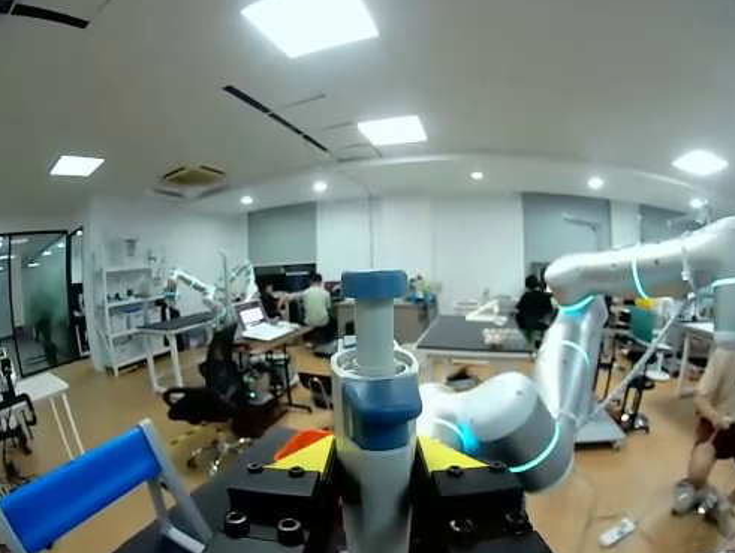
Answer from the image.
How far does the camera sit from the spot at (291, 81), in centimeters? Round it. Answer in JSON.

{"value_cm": 200}

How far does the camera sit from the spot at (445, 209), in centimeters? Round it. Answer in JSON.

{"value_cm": 513}

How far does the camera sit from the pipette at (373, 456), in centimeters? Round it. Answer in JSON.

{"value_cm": 8}

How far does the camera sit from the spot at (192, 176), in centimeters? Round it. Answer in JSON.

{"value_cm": 365}

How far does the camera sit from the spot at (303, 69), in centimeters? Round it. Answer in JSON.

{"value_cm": 185}

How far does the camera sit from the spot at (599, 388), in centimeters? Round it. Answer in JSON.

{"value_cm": 259}

